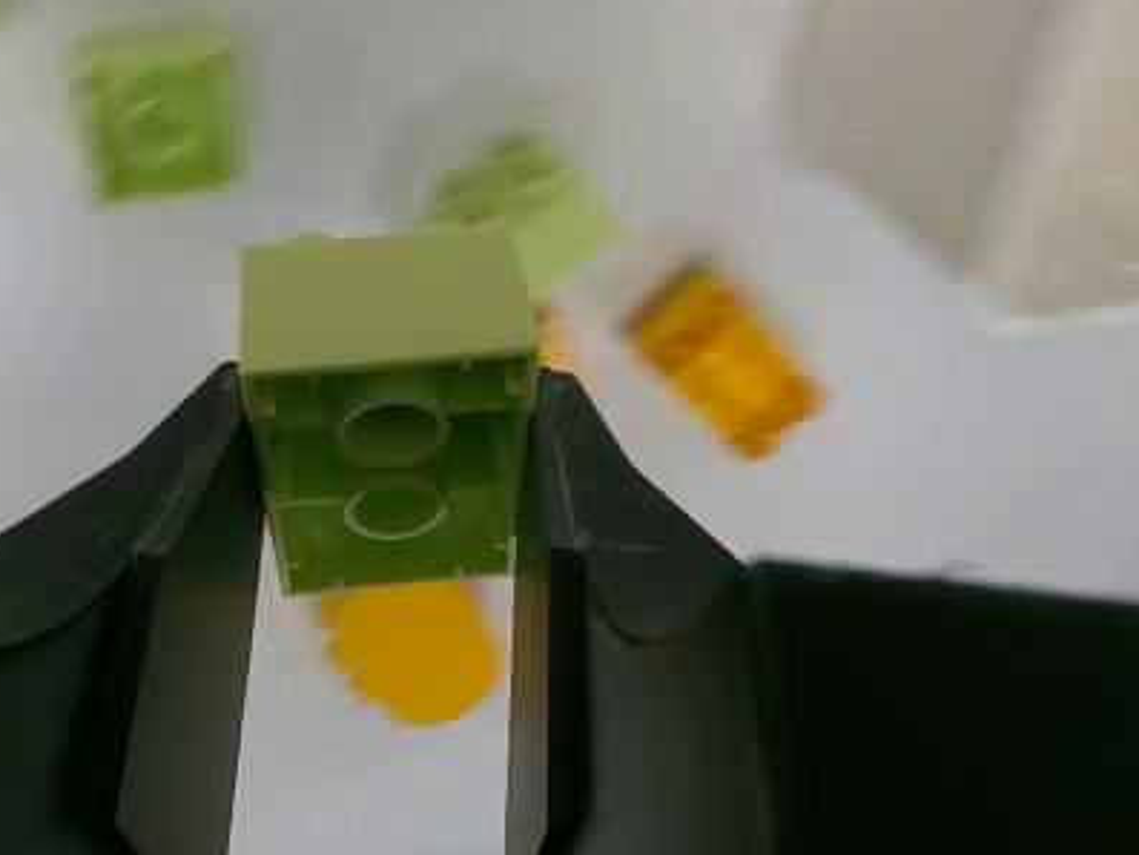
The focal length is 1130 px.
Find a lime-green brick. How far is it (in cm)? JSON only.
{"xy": [391, 348], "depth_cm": 12.1}
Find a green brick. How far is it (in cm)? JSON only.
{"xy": [156, 90], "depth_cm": 22.8}
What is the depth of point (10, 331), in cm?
26.4
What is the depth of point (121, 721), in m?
0.083
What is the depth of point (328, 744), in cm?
36.1
